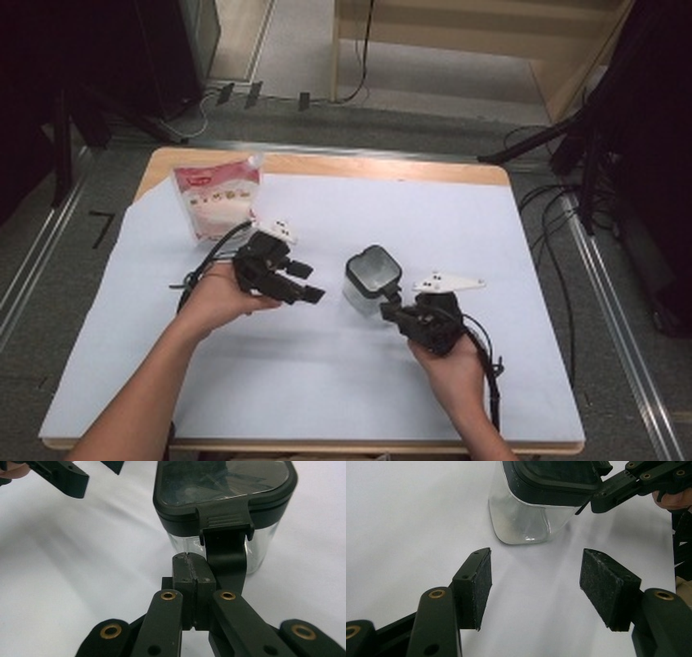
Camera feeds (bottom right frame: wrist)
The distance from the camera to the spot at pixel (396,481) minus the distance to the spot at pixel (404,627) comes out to 11.9 cm.
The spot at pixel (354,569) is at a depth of 13.9 cm.
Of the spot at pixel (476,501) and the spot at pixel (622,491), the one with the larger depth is the spot at pixel (476,501).
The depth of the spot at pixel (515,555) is 18.7 cm.
